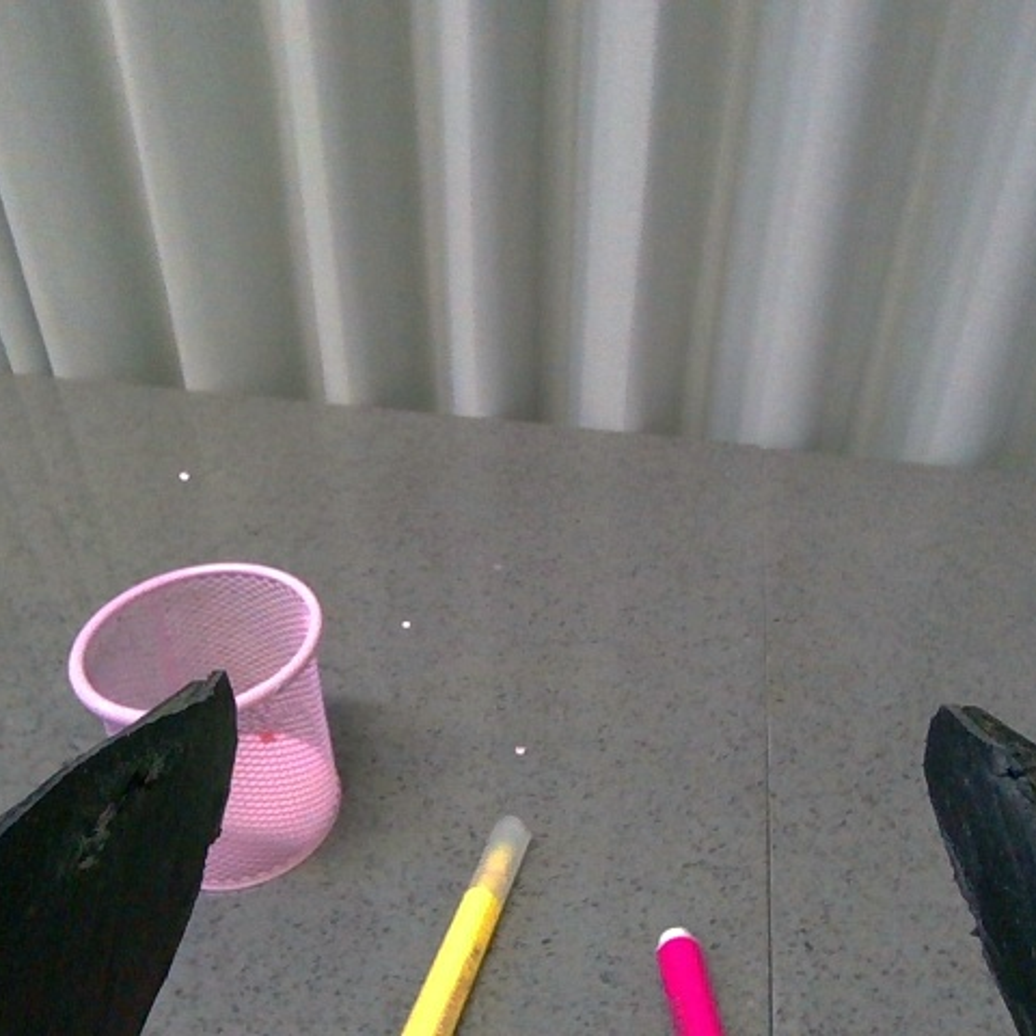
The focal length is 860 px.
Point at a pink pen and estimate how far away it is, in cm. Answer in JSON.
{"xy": [678, 950], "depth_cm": 30.1}
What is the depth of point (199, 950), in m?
0.310
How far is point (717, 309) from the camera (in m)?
0.649
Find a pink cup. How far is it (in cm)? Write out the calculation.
Pixel: (247, 620)
Edges: (152, 579), (322, 839)
Apparent size = √((322 - 152)² + (839 - 579)²) = 311 px
Physical size ≈ 12.5 cm
Depth = focal length · physical size / apparent size = 860 · 12.5 / 311 = 34.6 cm
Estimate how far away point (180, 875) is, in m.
0.087
